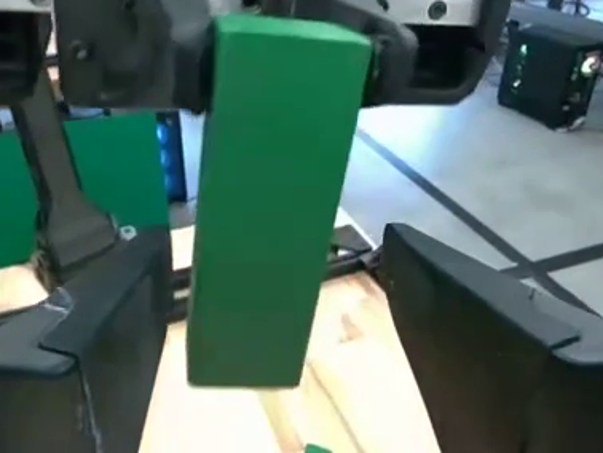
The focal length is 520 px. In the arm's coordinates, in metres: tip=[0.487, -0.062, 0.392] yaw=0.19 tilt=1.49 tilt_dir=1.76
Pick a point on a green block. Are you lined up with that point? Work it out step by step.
Green block: at (268, 198)
Going straight down, the gripper lands at: (289, 250)
Gap right in the image ≈ -0.005 m
Gap up in the image ≈ -0.011 m (as if seen from straight overhead; perspective puts the point's pixel above the landing spot)
Image right, in the arm's axes = (cos(yaw), sin(yaw)) = (cos(0.19), sin(0.19)) = (0.982, 0.189)
Image up, in the arm's axes = (-sin(yaw), cos(yaw)) = (-0.189, 0.982)
Move = gap right × image right + gap up × image up = -0.005 × (0.982, 0.189) + (-0.011) × (-0.189, 0.982) = (-0.003, -0.012) m
Goal = tip + move = (0.487, -0.062) + (-0.003, -0.012) = (0.484, -0.074) m
Distance to move = √((-0.003)² + (-0.012)²) = 0.012 m
Lined up (within 0.02 m)? 0.012 < 0.02, so yes
